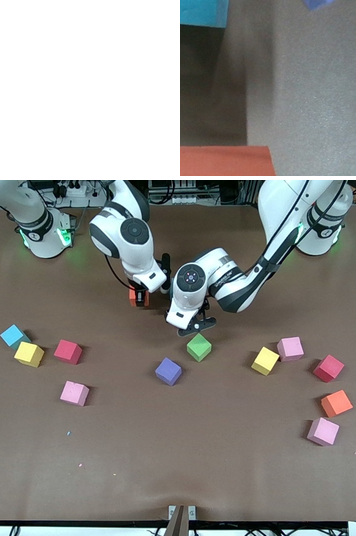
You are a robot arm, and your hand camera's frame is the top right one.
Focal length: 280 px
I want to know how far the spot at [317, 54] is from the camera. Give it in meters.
Approximately 0.207 m

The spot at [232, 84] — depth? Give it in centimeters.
Approximately 20.9 cm

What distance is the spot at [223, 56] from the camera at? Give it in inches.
Approximately 8.1 in

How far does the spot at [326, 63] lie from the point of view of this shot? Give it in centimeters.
Approximately 20.9 cm

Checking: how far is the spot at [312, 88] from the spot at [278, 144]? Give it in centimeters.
Approximately 5.1 cm

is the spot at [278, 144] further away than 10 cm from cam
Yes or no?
Yes

